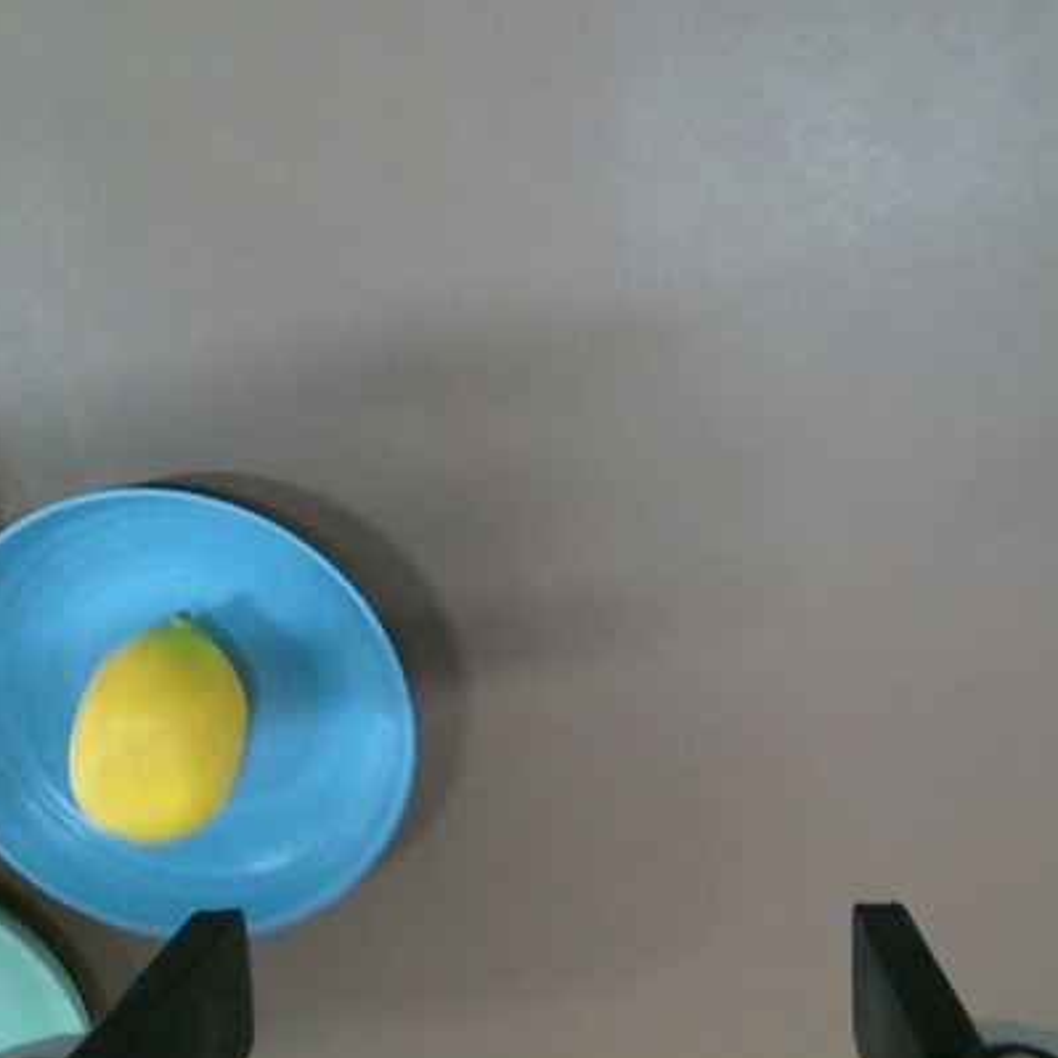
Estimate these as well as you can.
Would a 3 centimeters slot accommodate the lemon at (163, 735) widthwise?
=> Nope
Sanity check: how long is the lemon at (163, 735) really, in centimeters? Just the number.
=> 8.6
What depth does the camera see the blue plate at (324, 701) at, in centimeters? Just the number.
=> 43.5
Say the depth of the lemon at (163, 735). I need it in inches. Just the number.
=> 15.2
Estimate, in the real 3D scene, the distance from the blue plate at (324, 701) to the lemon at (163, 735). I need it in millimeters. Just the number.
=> 69
